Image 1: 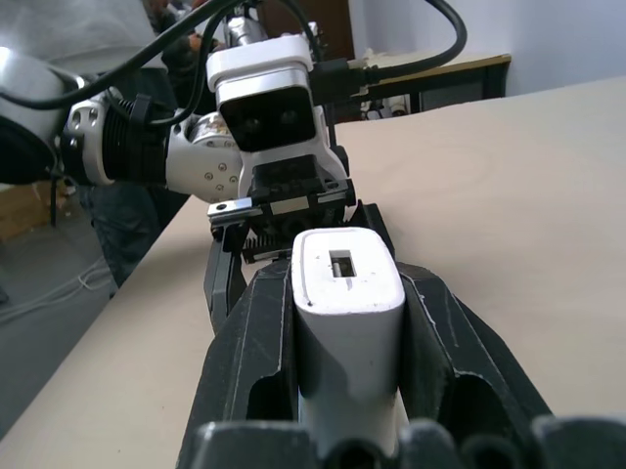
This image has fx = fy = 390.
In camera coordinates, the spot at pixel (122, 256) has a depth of 91 centimeters.
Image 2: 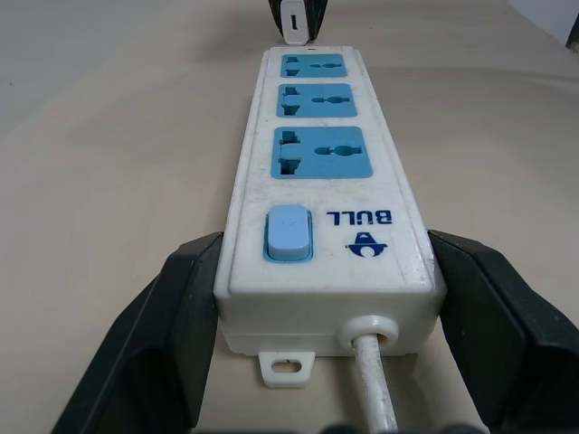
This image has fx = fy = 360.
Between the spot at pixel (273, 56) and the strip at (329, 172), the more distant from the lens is the spot at pixel (273, 56).
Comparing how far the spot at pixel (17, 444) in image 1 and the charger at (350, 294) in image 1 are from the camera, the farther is the spot at pixel (17, 444) in image 1.
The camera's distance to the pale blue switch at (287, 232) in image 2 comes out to 9 centimeters.
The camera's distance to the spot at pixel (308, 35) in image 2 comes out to 22 centimeters.
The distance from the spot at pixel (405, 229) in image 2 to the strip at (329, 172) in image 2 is 3 centimeters.
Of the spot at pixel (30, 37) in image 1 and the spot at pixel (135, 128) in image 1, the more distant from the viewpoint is the spot at pixel (30, 37) in image 1.
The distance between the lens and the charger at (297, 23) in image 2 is 21 centimeters.
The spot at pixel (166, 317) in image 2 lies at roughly 6 centimeters from the camera.
